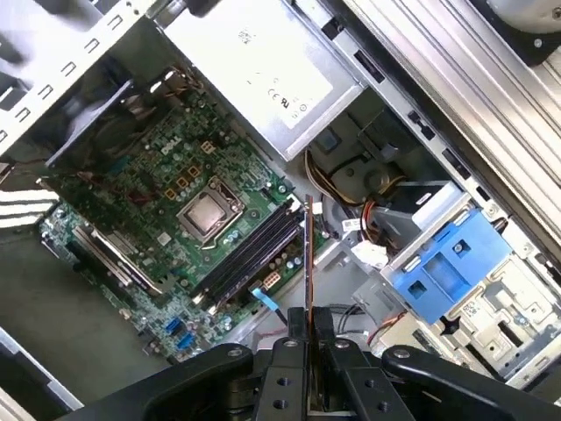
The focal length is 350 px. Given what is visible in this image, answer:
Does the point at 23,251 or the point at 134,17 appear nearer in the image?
the point at 134,17

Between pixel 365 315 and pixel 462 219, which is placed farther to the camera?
pixel 365 315

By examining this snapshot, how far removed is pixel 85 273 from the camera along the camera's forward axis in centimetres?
39.9

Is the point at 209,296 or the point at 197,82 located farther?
the point at 209,296

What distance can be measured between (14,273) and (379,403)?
375 mm

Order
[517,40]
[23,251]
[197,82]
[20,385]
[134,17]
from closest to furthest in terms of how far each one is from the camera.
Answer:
[134,17] → [20,385] → [197,82] → [23,251] → [517,40]

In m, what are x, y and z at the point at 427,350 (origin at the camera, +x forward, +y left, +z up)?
(0.262, -0.112, -0.104)

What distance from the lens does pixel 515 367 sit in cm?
26.2

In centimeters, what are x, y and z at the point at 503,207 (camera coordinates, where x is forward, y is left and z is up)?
(24.7, -16.0, 0.5)

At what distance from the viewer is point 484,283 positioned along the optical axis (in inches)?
10.25

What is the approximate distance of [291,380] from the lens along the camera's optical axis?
0.306 ft

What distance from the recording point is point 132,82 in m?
0.248

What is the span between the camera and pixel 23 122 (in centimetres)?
23.2

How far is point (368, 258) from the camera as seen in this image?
285 millimetres

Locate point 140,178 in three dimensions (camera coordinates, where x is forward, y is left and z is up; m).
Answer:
(0.394, 0.160, 0.041)

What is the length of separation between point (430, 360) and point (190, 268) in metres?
0.334

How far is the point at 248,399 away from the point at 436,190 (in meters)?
0.214

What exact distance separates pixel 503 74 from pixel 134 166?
0.442 metres

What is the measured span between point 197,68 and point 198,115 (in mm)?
146

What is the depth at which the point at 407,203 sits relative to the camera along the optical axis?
29.1 cm

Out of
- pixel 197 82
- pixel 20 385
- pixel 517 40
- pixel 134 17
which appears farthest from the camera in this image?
pixel 517 40

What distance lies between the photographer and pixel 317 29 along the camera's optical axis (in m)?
0.241

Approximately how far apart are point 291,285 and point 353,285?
0.251ft
